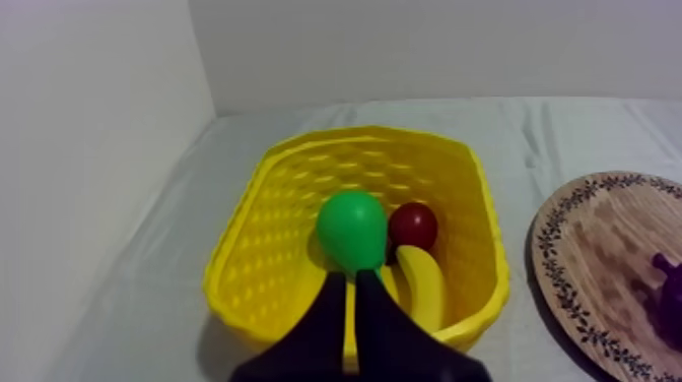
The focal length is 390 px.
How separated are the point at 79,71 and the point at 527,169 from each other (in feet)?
1.921

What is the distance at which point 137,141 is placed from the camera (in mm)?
518

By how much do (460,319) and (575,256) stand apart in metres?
0.159

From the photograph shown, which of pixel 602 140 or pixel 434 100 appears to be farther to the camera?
pixel 434 100

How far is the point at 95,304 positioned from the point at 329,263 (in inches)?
11.47

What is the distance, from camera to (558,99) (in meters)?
0.618

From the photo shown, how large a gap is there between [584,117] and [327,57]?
1.516ft

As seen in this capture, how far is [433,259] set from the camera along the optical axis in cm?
32.9

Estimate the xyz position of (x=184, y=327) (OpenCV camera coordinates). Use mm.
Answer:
(-155, 132, 352)

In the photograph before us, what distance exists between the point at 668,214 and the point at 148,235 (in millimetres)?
663

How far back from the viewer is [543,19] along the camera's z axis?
1.854 feet

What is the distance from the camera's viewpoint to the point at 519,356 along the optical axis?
0.889ft

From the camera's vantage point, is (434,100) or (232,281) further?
(434,100)

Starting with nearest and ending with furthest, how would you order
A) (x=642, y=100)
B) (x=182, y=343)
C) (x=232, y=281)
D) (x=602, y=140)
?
(x=232, y=281)
(x=182, y=343)
(x=602, y=140)
(x=642, y=100)

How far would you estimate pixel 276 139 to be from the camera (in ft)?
2.108

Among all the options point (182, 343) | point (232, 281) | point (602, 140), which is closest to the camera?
point (232, 281)

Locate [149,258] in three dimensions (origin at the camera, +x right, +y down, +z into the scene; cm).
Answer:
(-24.0, 8.1, 44.7)

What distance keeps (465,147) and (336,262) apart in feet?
0.514

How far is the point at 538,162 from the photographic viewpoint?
475 mm

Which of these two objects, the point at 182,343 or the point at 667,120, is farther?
the point at 667,120

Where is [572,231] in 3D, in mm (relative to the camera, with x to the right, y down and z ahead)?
(241, 38, 355)

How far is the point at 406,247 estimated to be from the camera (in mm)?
351

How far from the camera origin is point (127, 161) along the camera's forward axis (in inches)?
19.57
